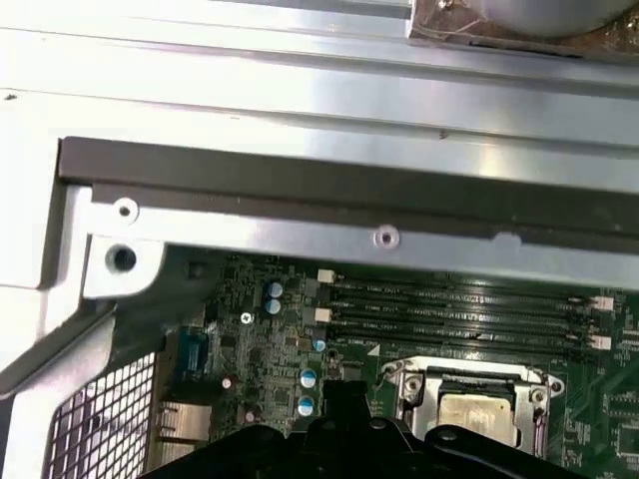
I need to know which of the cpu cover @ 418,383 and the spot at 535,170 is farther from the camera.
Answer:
The spot at 535,170.
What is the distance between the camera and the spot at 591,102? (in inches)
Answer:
10.1 in.
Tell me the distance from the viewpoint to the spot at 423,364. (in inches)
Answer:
8.6 in.
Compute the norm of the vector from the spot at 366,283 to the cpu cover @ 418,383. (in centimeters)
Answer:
6.0 cm.
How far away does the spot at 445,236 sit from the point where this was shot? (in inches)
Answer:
3.0 in.
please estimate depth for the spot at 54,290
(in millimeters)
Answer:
77 mm.
